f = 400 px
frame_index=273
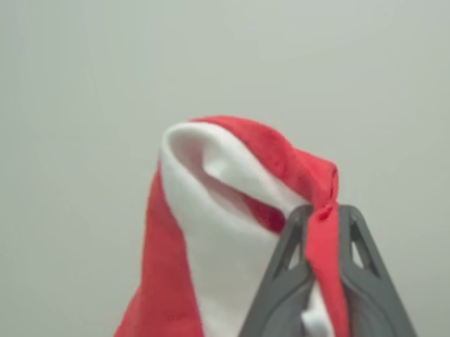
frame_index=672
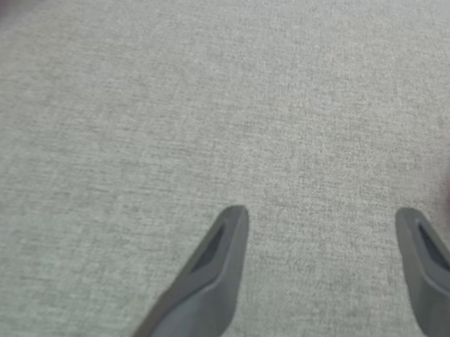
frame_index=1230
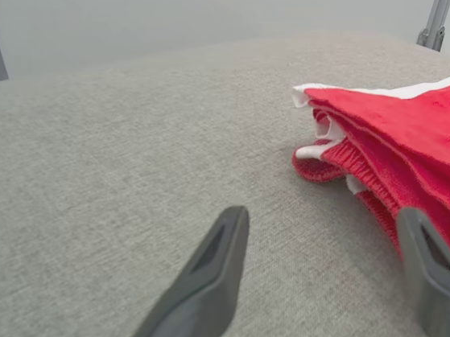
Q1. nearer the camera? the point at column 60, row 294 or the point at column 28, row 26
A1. point at column 60, row 294

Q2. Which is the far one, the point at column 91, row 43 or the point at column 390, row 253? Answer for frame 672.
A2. point at column 91, row 43

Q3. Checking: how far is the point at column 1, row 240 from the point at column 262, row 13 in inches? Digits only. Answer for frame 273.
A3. 20.4

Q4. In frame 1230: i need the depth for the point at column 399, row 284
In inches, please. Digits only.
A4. 5.9

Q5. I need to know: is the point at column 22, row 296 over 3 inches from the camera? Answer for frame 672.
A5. Yes.

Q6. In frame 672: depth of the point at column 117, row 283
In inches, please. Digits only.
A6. 4.9

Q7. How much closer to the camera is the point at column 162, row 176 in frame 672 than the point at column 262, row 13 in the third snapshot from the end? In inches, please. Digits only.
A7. 15.7

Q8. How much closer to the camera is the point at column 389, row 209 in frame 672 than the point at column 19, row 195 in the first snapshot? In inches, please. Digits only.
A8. 21.0

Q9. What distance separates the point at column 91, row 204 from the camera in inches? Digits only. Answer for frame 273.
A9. 25.6

